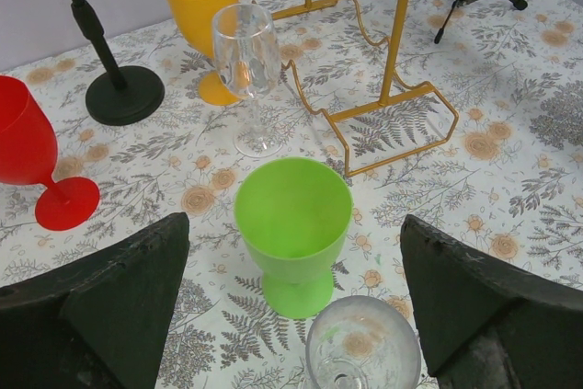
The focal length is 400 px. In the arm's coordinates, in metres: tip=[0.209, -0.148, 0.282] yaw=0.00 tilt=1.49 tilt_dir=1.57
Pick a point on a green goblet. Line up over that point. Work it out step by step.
Green goblet: pixel (293, 200)
Where the gripper would land: (298, 361)
Offset right in the image ≈ -0.003 m
Offset up in the image ≈ 0.104 m
Image right, in the arm's axes = (cos(yaw), sin(yaw)) = (cos(0.00), sin(0.00)) = (1.000, 0.000)
Image up, in the arm's axes = (-sin(yaw), cos(yaw)) = (0.000, 1.000)
Move = offset right × image right + offset up × image up = -0.003 × (1.000, 0.000) + 0.104 × (0.000, 1.000) = (-0.003, 0.104) m
Goal = tip + move = (0.209, -0.148) + (-0.003, 0.104) = (0.206, -0.044) m
Distance to move = √((-0.003)² + 0.104²) = 0.104 m
Lined up to begin with (within 0.02 m)? 0.104 ≥ 0.02, so no
